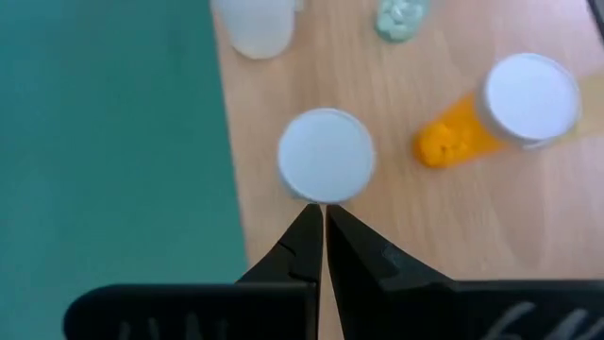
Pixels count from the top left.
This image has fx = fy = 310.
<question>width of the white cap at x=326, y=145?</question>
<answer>26mm</answer>
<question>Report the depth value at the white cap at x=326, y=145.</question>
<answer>83mm</answer>
